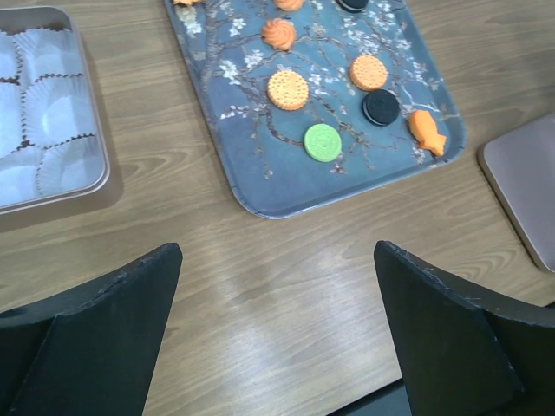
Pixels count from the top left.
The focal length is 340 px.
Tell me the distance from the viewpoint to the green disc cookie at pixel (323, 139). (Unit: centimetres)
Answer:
Its depth is about 38.7 centimetres.
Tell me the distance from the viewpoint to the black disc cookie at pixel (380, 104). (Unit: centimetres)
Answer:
Its depth is about 41.2 centimetres.
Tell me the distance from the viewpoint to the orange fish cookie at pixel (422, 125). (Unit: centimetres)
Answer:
Its depth is about 41.2 centimetres.
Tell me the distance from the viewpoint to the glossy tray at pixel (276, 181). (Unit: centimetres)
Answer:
Its depth is about 37.3 centimetres.
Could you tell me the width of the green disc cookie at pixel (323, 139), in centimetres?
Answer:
Probably around 4.5 centimetres.
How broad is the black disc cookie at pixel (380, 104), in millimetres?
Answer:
The black disc cookie at pixel (380, 104): about 46 millimetres.
